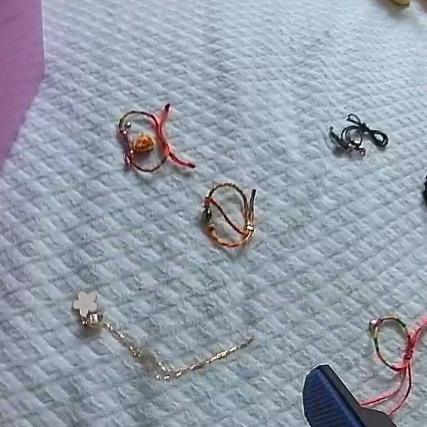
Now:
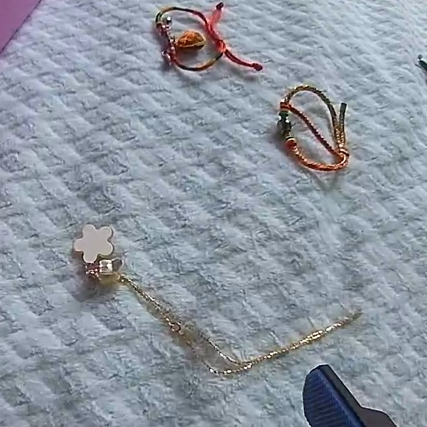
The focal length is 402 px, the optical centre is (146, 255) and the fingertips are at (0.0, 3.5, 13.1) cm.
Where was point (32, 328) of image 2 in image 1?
[52, 356]
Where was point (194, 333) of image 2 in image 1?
[147, 355]
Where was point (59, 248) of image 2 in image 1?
[64, 306]
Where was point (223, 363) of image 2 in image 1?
[164, 372]
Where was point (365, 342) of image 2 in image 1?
[256, 357]
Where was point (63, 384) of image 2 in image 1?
[73, 388]
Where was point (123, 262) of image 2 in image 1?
[104, 315]
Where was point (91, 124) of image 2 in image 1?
[77, 218]
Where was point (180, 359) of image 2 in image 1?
[139, 370]
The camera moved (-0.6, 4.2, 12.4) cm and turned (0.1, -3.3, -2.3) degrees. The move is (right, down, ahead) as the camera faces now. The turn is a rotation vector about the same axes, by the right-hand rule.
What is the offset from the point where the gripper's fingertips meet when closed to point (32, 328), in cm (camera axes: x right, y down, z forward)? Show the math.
In image 1: (52, 356)
Lens distortion: small
Corrected for the turn = (52, 356) rotated by (-0.1, 3.3, 2.3) degrees = (72, 352)
Parallax in x = 72 - 32 = 40 px
Pixels from centre = 72 - 146 = -74 px
Depth = (focal length * move right - pixels from centre * move ahead) / parallax = (402 * (-0.6) - (-74) * 12.4) / 40 = (-241.2 - (-917.6)) / 40 = 676.4 / 40 = 16.9 cm
Right of the camera ~ -5.0 cm
Down from the camera ~ 3.2 cm
Offset = (right, down, depth) - fingertips = (-5.0, 3.2, 16.9) - (0.0, 3.5, 13.1) = (-5.0, -0.3, 3.8) cm
Would closing now pinch that exact spot? no
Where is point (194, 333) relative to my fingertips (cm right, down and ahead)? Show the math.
In image 1: (147, 355)
Lens distortion: small
Corrected for the turn = (147, 355) rotated by (-0.1, 3.3, 2.3) degrees = (166, 356)
Parallax in x = 166 - 194 = -28 px
Pixels from centre = 166 - 146 = 20 px
Depth = (focal length * move right - pixels from centre * move ahead) / parallax = (402 * (-0.6) - 20 * 12.4) / (-28) = (-241.2 - 248) / (-28) = -489.2 / (-28) = 17.5 cm
Right of the camera = (x - centre x) * depth / focal length = (194 - 146) * 17.5 / 402 = 2.1 cm
Down from the camera = (y - centre y) * depth / focal length = (333 - 255) * 17.5 / 402 = 3.4 cm
Offset = (right, down, depth) - fingertips = (2.1, 3.4, 17.5) - (0.0, 3.5, 13.1) = (2.1, -0.1, 4.4) cm
Would closing now pinch that exact spot? no
